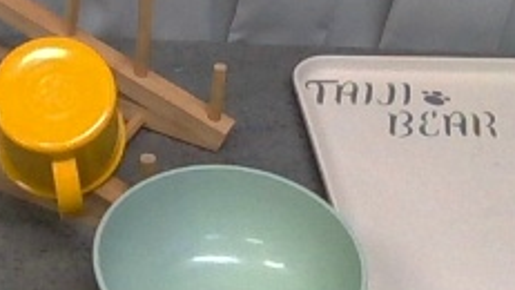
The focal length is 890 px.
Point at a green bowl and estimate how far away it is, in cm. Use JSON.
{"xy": [226, 266], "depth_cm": 49.9}
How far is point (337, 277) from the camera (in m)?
0.460
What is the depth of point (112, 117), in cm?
47.4
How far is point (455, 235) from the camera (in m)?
0.550
